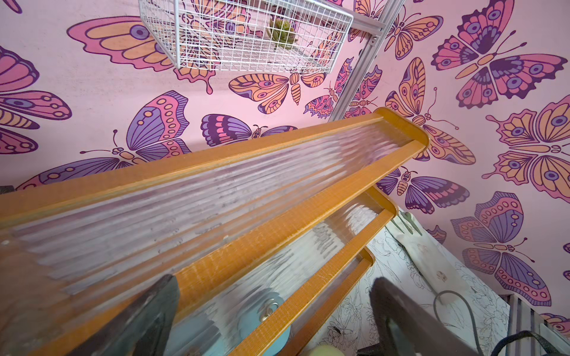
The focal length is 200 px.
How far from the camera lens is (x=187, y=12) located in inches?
12.86

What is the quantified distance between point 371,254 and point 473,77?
507mm

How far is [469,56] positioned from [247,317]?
2.473ft

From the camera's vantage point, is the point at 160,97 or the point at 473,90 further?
the point at 473,90

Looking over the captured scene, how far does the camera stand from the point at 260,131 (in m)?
0.64

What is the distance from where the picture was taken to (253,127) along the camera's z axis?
1.976ft

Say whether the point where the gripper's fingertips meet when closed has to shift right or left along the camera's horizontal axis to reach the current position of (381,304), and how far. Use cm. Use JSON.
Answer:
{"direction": "right", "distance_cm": 4.9}

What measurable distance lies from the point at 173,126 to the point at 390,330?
48.1 centimetres

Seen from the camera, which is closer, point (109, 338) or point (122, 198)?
point (109, 338)

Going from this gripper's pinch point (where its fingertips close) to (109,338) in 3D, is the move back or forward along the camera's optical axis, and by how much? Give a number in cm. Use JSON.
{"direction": "back", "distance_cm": 3.6}

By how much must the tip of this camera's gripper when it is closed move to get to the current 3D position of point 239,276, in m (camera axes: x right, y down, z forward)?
(-0.021, 0.005, 0.021)

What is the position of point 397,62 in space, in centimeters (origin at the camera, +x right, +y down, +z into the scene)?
(39.4, -33.7, 63.9)

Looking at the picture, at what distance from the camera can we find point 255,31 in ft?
1.37

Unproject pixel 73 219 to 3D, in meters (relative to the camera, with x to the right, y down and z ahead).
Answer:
(-0.114, 0.024, 0.112)

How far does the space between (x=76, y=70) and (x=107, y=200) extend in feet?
0.99

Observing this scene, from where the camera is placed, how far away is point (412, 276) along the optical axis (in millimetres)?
510

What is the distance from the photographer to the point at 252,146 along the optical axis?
20.0 cm

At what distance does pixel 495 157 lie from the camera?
526 mm

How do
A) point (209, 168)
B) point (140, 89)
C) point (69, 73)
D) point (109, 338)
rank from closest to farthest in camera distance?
point (109, 338)
point (209, 168)
point (69, 73)
point (140, 89)

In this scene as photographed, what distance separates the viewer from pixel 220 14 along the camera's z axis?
365 mm

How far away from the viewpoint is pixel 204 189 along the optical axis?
0.15 meters

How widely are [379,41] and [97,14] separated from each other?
0.72m

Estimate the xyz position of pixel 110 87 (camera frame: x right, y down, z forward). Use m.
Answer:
(-0.276, -0.137, 0.333)

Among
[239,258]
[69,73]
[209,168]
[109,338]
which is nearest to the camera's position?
[109,338]

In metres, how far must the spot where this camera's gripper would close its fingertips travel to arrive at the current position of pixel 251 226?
0.06

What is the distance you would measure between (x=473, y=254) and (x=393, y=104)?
0.51 metres

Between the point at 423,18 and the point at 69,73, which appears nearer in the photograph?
the point at 69,73
